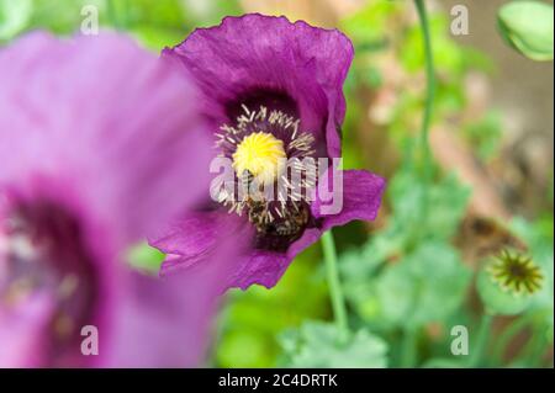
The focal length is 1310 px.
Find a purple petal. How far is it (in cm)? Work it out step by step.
Pixel: (273, 68)
Edges: (164, 51), (342, 85)
Apparent span = sqrt((342 - 164)^2 + (85 - 51)^2) = 181 px
True span: about 5.3 cm
Depth = focal length * true span / apparent span = 1310 * 5.3 / 181 = 38.4 cm
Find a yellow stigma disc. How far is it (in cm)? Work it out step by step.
Pixel: (260, 157)
Edges: (233, 153), (284, 160)
Apparent span = sqrt((284 - 233)^2 + (160 - 153)^2) = 51 px
True span: about 1.6 cm
Depth = focal length * true span / apparent span = 1310 * 1.6 / 51 = 41.1 cm
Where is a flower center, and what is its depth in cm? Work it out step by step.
Pixel: (269, 171)
Edges: (255, 110), (284, 243)
Apparent span = sqrt((284 - 255)^2 + (243 - 110)^2) = 136 px
True span: about 4.4 cm
Depth = focal length * true span / apparent span = 1310 * 4.4 / 136 = 42.4 cm
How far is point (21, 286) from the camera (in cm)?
29.9
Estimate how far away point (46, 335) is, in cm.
29.4
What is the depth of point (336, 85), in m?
0.368
